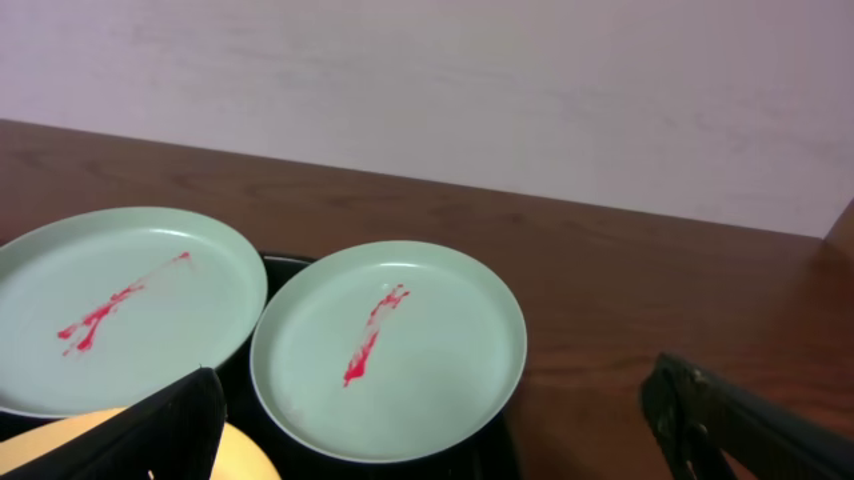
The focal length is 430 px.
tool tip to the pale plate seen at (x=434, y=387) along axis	0.139 m.
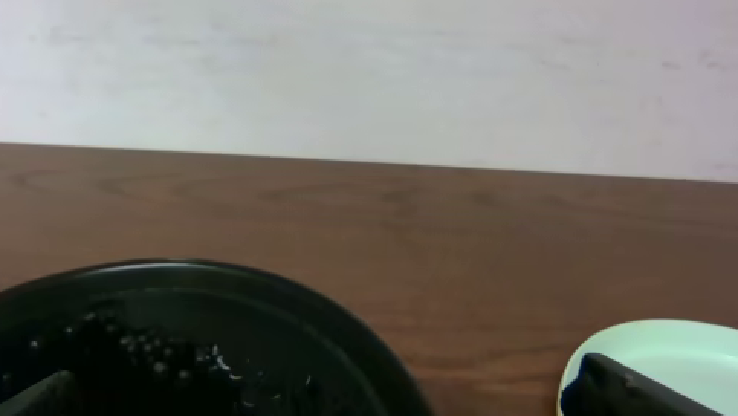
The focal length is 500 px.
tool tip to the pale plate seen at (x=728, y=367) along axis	0.167 m.
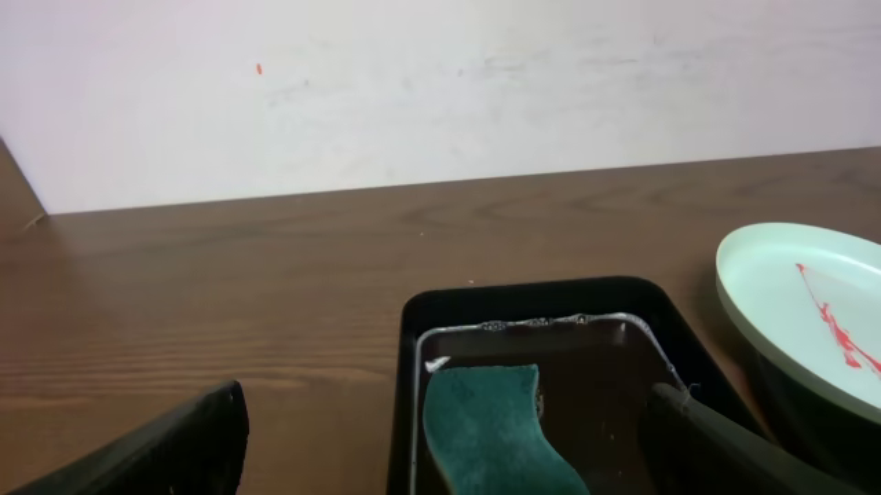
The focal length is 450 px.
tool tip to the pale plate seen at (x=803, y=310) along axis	0.184 m.
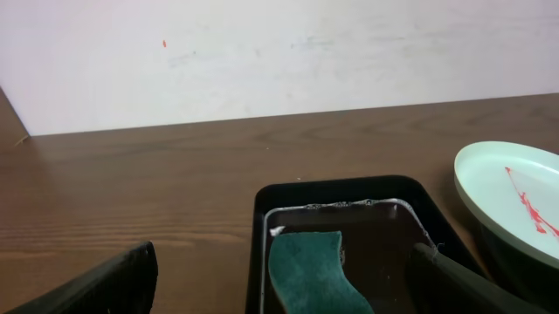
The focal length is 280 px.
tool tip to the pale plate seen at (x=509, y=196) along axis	0.184 m.
